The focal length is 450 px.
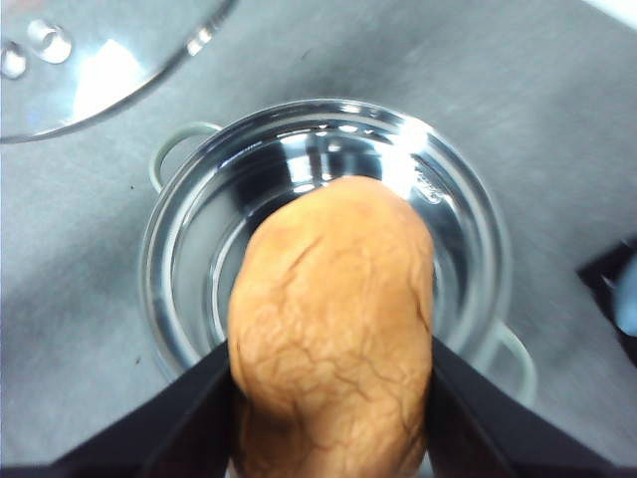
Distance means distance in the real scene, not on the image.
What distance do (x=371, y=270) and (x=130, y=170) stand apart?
447 mm

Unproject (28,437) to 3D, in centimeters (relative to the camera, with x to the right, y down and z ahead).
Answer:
(-25.8, 17.2, 38.7)

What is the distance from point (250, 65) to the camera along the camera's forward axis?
523mm

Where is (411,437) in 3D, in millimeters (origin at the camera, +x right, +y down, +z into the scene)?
(18, 43, 98)

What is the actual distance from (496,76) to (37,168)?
510 millimetres

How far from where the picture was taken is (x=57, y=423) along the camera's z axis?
1.282 ft

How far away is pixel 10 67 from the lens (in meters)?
0.54

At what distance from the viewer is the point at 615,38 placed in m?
0.51

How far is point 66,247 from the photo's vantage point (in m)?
0.45

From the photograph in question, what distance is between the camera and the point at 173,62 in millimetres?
532

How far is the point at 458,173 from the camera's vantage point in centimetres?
30.7

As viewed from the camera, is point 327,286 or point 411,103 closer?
point 327,286

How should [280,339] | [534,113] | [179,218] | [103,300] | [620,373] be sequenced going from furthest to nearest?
[534,113] > [103,300] > [620,373] > [179,218] > [280,339]

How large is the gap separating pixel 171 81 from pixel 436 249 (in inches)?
14.45

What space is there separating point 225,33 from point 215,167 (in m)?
0.29

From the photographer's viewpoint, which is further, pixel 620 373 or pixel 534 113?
pixel 534 113

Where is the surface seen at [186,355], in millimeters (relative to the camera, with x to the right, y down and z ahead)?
(-88, 74, 284)

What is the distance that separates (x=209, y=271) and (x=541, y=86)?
1.311 feet

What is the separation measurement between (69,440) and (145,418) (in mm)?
385

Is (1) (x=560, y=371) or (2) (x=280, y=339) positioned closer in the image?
(2) (x=280, y=339)

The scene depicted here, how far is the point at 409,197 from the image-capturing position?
0.35m

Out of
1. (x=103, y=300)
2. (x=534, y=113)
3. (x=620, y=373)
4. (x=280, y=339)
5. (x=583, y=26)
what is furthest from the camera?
(x=583, y=26)

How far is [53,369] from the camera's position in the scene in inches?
16.06
